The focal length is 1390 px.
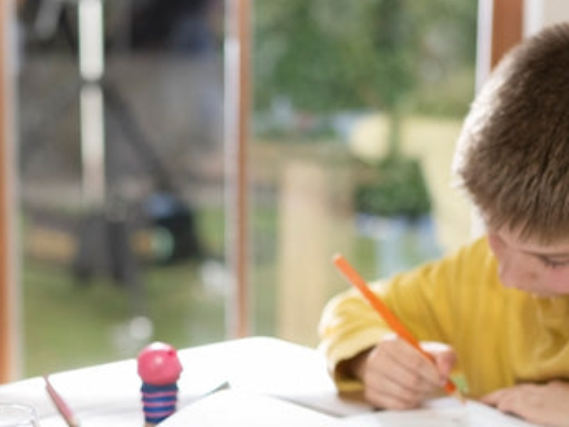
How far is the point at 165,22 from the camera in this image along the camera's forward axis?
114 inches

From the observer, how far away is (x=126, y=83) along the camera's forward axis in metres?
3.03

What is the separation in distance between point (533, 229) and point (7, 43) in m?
1.58

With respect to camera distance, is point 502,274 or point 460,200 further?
point 460,200

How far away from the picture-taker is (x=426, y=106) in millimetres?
2678

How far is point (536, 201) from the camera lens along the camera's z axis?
1384mm

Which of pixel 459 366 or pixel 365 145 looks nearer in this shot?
pixel 459 366

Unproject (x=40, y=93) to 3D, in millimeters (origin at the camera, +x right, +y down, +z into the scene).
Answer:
(-513, -253, 2913)

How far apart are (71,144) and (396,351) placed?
1691 mm

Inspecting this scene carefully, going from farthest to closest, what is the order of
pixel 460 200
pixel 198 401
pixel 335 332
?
pixel 460 200 → pixel 335 332 → pixel 198 401

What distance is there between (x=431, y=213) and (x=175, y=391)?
1443 millimetres

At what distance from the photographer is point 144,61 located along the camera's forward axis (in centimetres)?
298

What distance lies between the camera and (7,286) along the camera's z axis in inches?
109

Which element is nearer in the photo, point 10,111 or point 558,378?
point 558,378

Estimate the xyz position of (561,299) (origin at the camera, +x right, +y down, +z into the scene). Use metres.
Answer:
(0.30, 0.09, 1.50)

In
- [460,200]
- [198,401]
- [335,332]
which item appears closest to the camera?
[198,401]

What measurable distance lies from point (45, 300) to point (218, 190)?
18.2 inches

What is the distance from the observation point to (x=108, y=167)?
3064mm

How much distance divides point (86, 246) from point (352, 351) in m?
1.69

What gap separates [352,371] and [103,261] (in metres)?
1.66

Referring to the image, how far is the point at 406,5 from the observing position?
267 cm

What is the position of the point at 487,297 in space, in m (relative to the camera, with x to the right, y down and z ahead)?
(0.23, 0.10, 1.60)

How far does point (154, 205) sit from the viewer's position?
10.1ft
